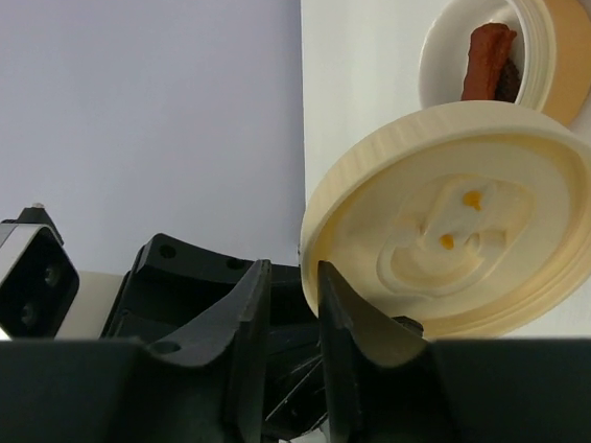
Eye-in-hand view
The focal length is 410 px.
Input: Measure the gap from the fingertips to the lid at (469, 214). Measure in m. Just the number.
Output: 0.069
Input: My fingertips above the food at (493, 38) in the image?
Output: no
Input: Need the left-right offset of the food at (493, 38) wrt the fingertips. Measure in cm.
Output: 13.4 to the right
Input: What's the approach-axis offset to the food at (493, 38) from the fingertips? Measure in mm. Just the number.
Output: 185
